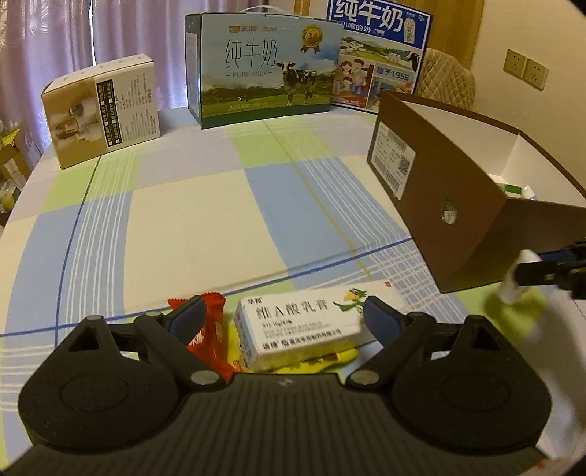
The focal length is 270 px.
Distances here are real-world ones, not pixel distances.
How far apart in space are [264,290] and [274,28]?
1.336 feet

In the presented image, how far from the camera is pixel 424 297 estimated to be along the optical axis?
230 millimetres

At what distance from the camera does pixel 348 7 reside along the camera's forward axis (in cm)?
41.0

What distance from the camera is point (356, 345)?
0.591 ft

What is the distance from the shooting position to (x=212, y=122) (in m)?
0.43

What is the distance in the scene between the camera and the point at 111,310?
0.19 meters

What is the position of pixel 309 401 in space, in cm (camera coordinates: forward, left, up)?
(5.2, -0.5, -3.7)

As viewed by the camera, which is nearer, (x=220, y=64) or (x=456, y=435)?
(x=456, y=435)

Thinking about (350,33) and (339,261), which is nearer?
(339,261)

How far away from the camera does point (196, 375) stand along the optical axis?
6.0 centimetres

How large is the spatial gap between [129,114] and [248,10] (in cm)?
107.2

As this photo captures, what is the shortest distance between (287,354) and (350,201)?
221 mm

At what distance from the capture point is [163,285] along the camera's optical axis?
0.703ft

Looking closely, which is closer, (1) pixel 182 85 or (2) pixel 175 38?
(2) pixel 175 38

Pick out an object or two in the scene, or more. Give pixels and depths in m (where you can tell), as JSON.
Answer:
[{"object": "cream wall", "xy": [530, 33]}, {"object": "quilted chair", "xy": [446, 78], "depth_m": 0.647}]

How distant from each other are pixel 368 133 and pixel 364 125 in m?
0.04

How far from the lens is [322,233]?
0.914 feet

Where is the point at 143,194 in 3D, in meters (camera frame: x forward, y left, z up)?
(0.295, 0.171, 0.047)
